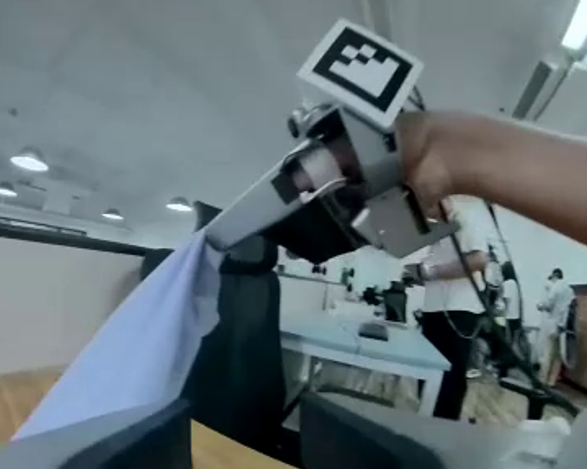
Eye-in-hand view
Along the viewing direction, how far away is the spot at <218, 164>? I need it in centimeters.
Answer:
541.9 centimeters.
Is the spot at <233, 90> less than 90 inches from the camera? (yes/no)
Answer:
No.
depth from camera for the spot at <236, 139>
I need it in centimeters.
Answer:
459.6 centimeters.
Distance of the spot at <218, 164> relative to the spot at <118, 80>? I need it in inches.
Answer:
111.7 inches.
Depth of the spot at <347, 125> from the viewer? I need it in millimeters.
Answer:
145 millimeters.
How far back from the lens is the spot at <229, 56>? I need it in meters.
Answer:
2.731 meters.
